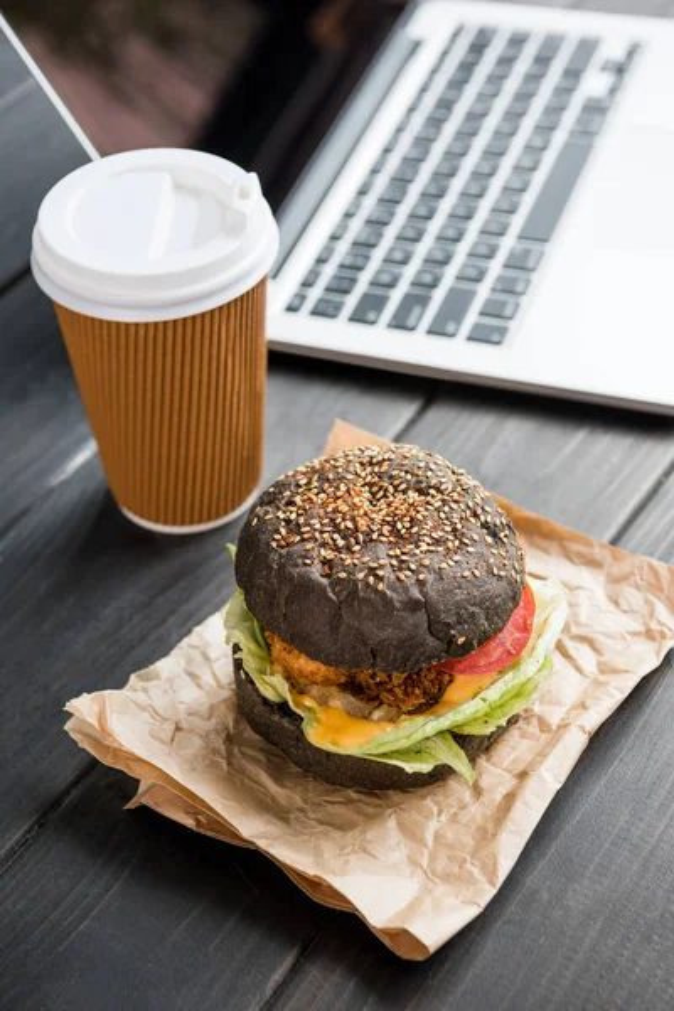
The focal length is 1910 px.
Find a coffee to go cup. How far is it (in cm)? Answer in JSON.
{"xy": [164, 327], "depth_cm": 68.2}
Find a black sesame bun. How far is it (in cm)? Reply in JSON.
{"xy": [381, 560], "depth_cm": 64.2}
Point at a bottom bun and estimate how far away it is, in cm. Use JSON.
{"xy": [329, 760], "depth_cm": 65.6}
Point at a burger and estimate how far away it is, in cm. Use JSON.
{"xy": [386, 617], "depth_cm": 63.2}
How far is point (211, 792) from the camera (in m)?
0.653
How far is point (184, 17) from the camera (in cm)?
82.5
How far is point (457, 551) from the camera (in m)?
0.648
